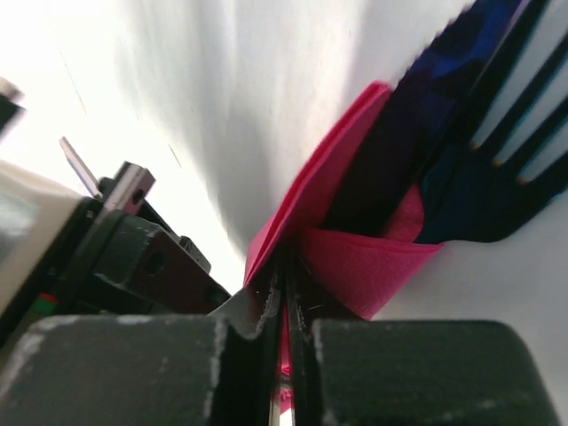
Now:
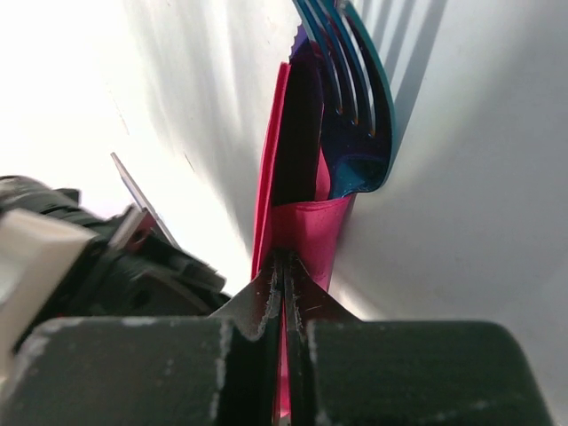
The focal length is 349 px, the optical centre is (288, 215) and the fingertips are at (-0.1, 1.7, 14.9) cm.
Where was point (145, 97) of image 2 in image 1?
[116, 67]
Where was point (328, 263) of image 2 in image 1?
[382, 299]
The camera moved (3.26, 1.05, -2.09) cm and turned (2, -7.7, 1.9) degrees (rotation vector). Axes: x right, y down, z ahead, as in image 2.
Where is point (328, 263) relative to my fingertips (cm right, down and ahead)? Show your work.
Match in image 1: (382, 299)
Lens distortion: small
Corrected for the turn = (382, 299) rotated by (-2, 7.7, -1.9) degrees = (439, 312)
Shift in x = 439 - 328 = 111 px
Pixels from centre = 439 - 288 = 151 px
Depth = (focal length * move right - pixels from centre * move ahead) / shift = (349 * 3.26 - 151 * (-2.09)) / 111 = (1137.74 - (-315.59)) / 111 = 1453.33 / 111 = 13.1 cm
Right of the camera = (x - centre x) * depth / focal length = (328 - 288) * 13.1 / 349 = 1.5 cm
Down from the camera = (y - centre y) * depth / focal length = (263 - 215) * 13.1 / 349 = 1.8 cm
Offset = (right, down, depth) - fingertips = (1.5, 1.8, 13.1) - (-0.1, 1.7, 14.9) = (1.6, 0.1, -1.8) cm
Between the fingers? maybe
